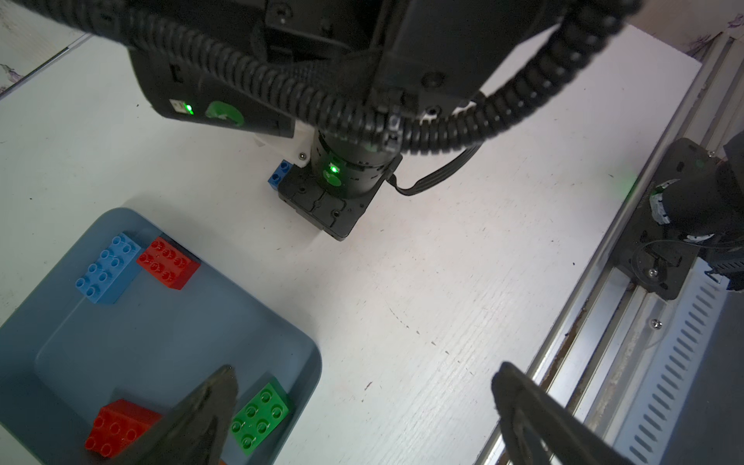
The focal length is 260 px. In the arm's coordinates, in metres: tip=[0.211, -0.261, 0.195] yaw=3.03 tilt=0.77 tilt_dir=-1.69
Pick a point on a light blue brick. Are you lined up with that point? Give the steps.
Light blue brick: pixel (106, 267)
Spot straight below the gripper: (366, 337)
Error right in the picture ≈ -0.272 m
Error up in the picture ≈ 0.066 m
Picture right, in the arm's axes = (cos(yaw), sin(yaw)) = (cos(3.03), sin(3.03)) = (-0.994, 0.111)
Picture up, in the arm's axes = (-sin(yaw), cos(yaw)) = (-0.111, -0.994)
Move = error right × picture right + error up × picture up = -0.272 × (-0.994, 0.111) + 0.066 × (-0.111, -0.994) = (0.263, -0.096) m
Goal = tip + move = (0.211, -0.261) + (0.263, -0.096) = (0.474, -0.357) m
Length of the move = √(0.263² + (-0.096)²) = 0.280 m
Lined up (within 0.02 m)? 0.280 ≥ 0.02, so no
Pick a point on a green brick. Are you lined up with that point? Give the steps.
Green brick: pixel (261, 416)
Spot straight below the gripper: (366, 337)
Error right in the picture ≈ -0.096 m
Error up in the picture ≈ -0.061 m
Picture right, in the arm's axes = (cos(yaw), sin(yaw)) = (cos(3.03), sin(3.03)) = (-0.994, 0.111)
Picture up, in the arm's axes = (-sin(yaw), cos(yaw)) = (-0.111, -0.994)
Move = error right × picture right + error up × picture up = -0.096 × (-0.994, 0.111) + (-0.061) × (-0.111, -0.994) = (0.102, 0.050) m
Goal = tip + move = (0.211, -0.261) + (0.102, 0.050) = (0.313, -0.211) m
Length of the move = √(0.102² + 0.050²) = 0.114 m
Lined up (within 0.02 m)? 0.114 ≥ 0.02, so no
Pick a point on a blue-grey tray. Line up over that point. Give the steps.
Blue-grey tray: pixel (161, 334)
Spot straight below the gripper: (366, 337)
Error right in the picture ≈ -0.215 m
Error up in the picture ≈ 0.003 m
Picture right, in the arm's axes = (cos(yaw), sin(yaw)) = (cos(3.03), sin(3.03)) = (-0.994, 0.111)
Picture up, in the arm's axes = (-sin(yaw), cos(yaw)) = (-0.111, -0.994)
Move = error right × picture right + error up × picture up = -0.215 × (-0.994, 0.111) + 0.003 × (-0.111, -0.994) = (0.213, -0.027) m
Goal = tip + move = (0.211, -0.261) + (0.213, -0.027) = (0.424, -0.288) m
Length of the move = √(0.213² + (-0.027)²) = 0.215 m
Lined up already (within 0.02 m)? 0.215 ≥ 0.02, so no
